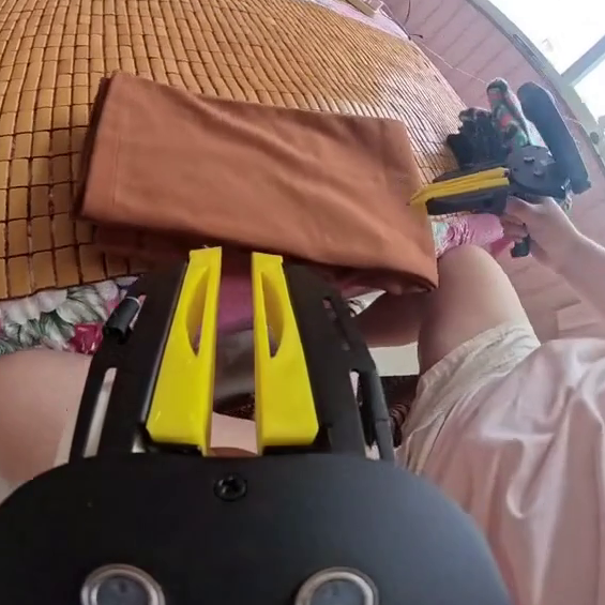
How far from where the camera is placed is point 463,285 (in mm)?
513

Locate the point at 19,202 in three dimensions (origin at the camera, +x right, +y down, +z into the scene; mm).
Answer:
(-295, -95, 213)

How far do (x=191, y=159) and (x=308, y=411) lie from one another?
11.74 inches

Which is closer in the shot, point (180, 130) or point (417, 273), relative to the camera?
point (180, 130)

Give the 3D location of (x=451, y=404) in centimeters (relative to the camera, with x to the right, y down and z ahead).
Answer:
(18.2, 12.6, 34.5)

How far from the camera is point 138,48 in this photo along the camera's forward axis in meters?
0.33

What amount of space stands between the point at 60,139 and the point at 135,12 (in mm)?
381

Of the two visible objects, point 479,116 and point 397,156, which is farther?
point 479,116

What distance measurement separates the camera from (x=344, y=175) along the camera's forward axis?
16.80 inches

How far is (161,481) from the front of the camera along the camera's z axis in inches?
1.92

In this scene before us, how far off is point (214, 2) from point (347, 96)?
0.40 metres

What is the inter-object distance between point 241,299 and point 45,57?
0.48 meters

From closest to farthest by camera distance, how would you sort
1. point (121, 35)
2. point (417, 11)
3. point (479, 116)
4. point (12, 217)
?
point (12, 217)
point (121, 35)
point (479, 116)
point (417, 11)

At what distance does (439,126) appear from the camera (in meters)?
0.76

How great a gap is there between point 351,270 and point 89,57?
0.52 metres

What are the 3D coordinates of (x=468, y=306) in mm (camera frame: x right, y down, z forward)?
(275, 15, 471)

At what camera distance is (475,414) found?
0.30m

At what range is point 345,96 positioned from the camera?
550mm

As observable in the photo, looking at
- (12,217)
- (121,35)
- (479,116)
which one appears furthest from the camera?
(479,116)

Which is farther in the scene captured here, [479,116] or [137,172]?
[479,116]

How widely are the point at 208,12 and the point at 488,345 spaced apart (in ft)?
2.71

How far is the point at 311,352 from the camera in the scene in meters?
0.09

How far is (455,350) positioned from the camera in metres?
0.41
